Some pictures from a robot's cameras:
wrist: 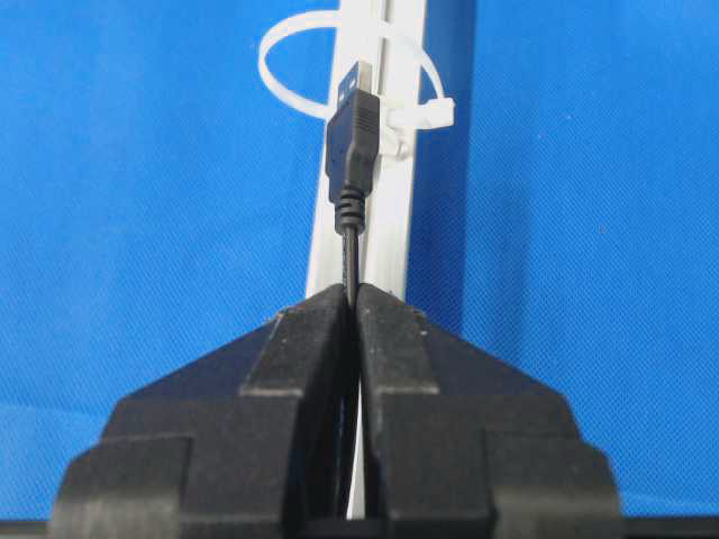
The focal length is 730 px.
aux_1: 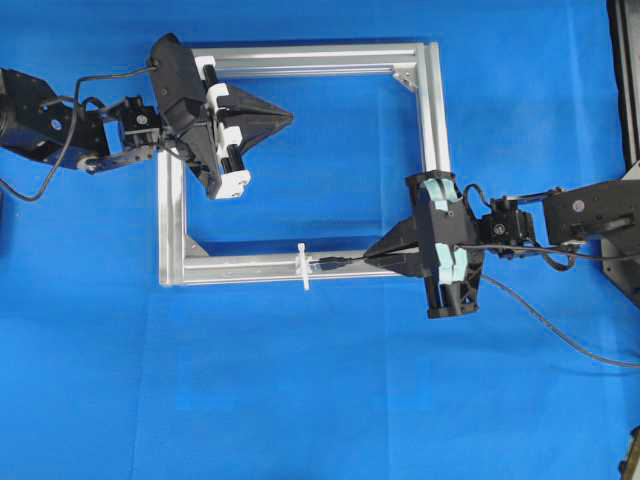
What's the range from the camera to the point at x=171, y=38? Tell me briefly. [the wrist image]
Approximately 10.9 inches.
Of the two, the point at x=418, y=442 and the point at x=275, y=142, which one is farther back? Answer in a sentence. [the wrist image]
The point at x=275, y=142 is further.
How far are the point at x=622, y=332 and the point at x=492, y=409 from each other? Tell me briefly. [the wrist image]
Around 7.2 inches.
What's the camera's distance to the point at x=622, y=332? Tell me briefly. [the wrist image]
About 9.7 inches from the camera.
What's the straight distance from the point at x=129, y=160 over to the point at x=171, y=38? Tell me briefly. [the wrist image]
approx 2.1 inches
